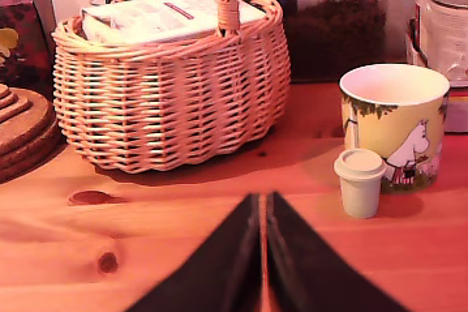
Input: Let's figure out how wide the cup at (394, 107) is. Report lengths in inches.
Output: 2.8 inches
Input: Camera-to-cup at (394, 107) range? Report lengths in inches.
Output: I'd say 16.0 inches.
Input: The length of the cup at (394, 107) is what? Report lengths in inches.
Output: It comes to about 4.1 inches.
